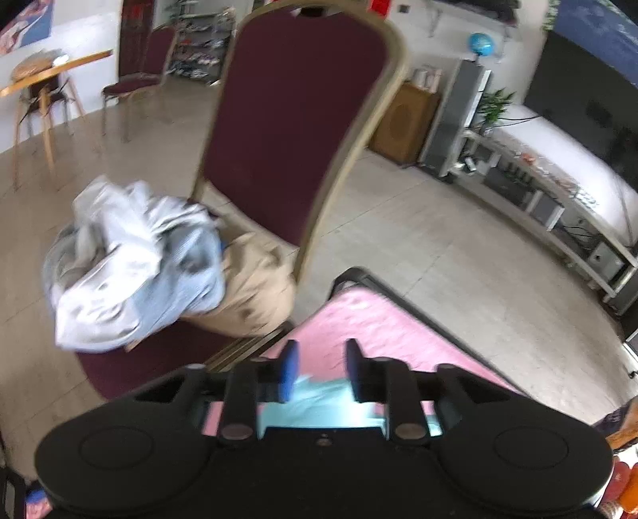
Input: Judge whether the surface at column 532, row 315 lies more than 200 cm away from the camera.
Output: no
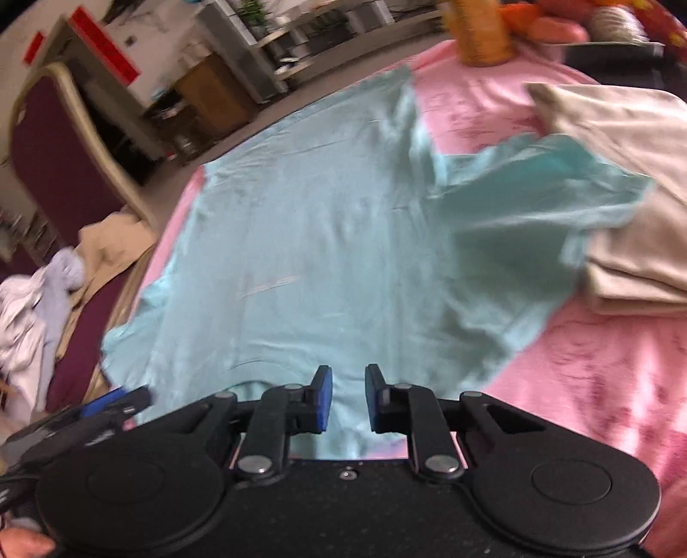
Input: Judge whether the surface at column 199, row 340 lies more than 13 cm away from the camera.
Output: yes
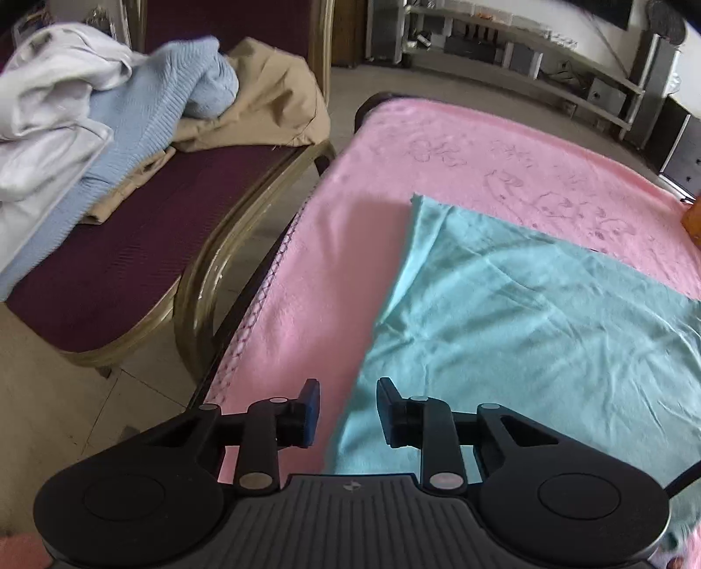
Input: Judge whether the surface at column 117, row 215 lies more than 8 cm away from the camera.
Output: yes
